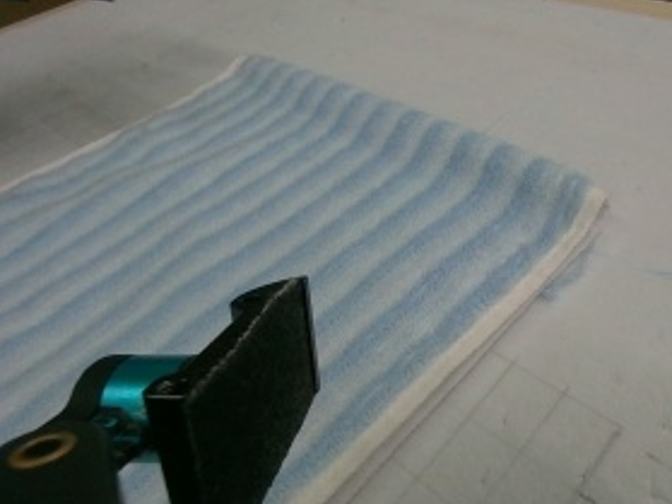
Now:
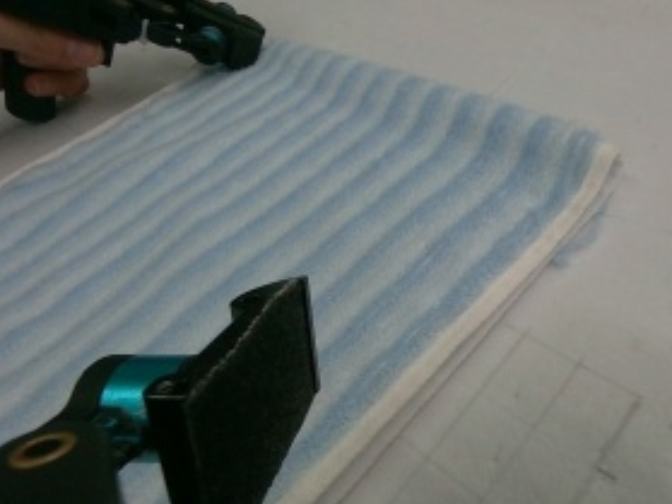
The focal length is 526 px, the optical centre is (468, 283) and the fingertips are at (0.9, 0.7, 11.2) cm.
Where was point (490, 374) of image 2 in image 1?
[479, 401]
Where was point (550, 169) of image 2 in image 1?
[543, 208]
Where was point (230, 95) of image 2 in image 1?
[232, 116]
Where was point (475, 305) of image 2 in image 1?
[468, 333]
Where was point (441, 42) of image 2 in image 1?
[441, 78]
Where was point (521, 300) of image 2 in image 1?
[511, 331]
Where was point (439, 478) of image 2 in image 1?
[429, 498]
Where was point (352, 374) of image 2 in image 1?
[349, 396]
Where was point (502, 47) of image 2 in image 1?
[499, 86]
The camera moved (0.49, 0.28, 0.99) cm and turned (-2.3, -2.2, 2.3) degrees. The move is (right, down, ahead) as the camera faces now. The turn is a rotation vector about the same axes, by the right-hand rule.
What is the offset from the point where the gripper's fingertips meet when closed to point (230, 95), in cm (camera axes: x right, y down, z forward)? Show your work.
Match in image 1: (232, 116)
Lens distortion: small
With the camera's turn undone = (232, 116) rotated by (2.3, 2.2, -2.3) degrees = (246, 105)
Disparity in x = 246 - 230 = 16 px
Pixels from centre = 246 - 468 = -222 px
Depth = (focal length * move right - pixels from centre * move ahead) / disparity = (526 * 0.49 - (-222) * 0.99) / 16 = (257.74 - (-219.78)) / 16 = 477.52 / 16 = 29.8 cm
Right of the camera ≈ -13.7 cm
Down from the camera ≈ -10.8 cm
Offset = (right, down, depth) - fingertips = (-13.7, -10.8, 29.8) - (0.9, 0.7, 11.2) = (-14.6, -11.5, 18.6) cm
Between the fingers? no
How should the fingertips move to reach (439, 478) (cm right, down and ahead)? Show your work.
Match in image 1: (429, 498)
Lens distortion: small
With the camera's turn undone = (429, 498) rotated by (2.3, 2.2, -2.3) degrees = (458, 474)
Disparity in x = 458 - 439 = 19 px
Pixels from centre = 458 - 468 = -10 px
Depth = (focal length * move right - pixels from centre * move ahead) / disparity = (526 * 0.49 - (-10) * 0.99) / 19 = (257.74 - (-9.9)) / 19 = 267.64 / 19 = 14.1 cm
Right of the camera = (x - centre x) * depth / focal length = (439 - 468) * 14.1 / 526 = -0.8 cm
Down from the camera = (y - centre y) * depth / focal length = (478 - 283) * 14.1 / 526 = 5.2 cm
Offset = (right, down, depth) - fingertips = (-0.8, 5.2, 14.1) - (0.9, 0.7, 11.2) = (-1.7, 4.5, 2.9) cm
Between the fingers? no
